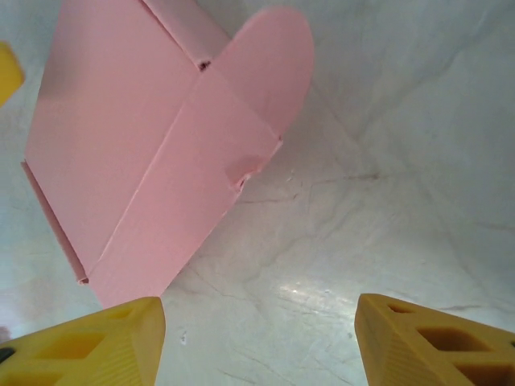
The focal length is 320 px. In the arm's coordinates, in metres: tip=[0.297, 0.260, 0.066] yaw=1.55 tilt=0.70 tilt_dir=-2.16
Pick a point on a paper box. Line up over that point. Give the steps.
Paper box: pixel (121, 161)
Spot straight below the gripper: (329, 264)
Gap right in the picture ≈ -0.085 m
Gap up in the picture ≈ 0.045 m
Picture right, in the arm's axes = (cos(yaw), sin(yaw)) = (cos(1.55), sin(1.55)) = (0.021, 1.000)
Picture up, in the arm's axes = (-sin(yaw), cos(yaw)) = (-1.000, 0.021)
Move = gap right × picture right + gap up × picture up = -0.085 × (0.021, 1.000) + 0.045 × (-1.000, 0.021) = (-0.047, -0.084) m
New position = tip + move = (0.297, 0.260) + (-0.047, -0.084) = (0.250, 0.176) m
Length of the move = √((-0.047)² + (-0.084)²) = 0.096 m
Already lined up (within 0.02 m)? 0.096 ≥ 0.02, so no
